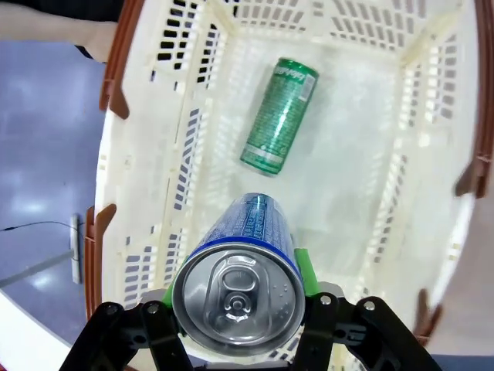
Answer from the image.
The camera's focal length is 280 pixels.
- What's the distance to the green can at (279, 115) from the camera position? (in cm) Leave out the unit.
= 29.4
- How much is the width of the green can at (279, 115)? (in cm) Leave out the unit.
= 4.8
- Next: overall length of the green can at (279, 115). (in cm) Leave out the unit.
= 12.8
